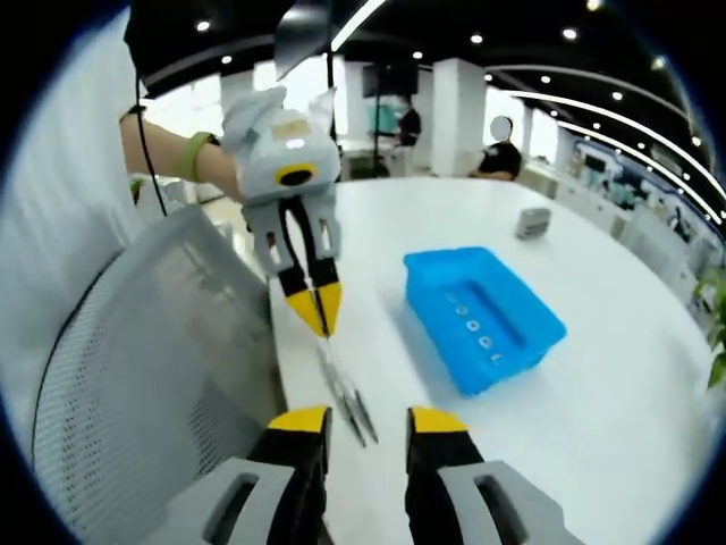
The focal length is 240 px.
closest between the surface at (354, 321) and the surface at (419, 442): the surface at (419, 442)
viewer distance to the surface at (351, 432): 17 cm
which nearer the surface at (415, 268) vs the surface at (393, 157): the surface at (415, 268)
distance from the surface at (354, 321) to the surface at (394, 392): 9 cm
the surface at (288, 312) depth (from camera): 28 cm
measured depth of the surface at (394, 392): 20 cm
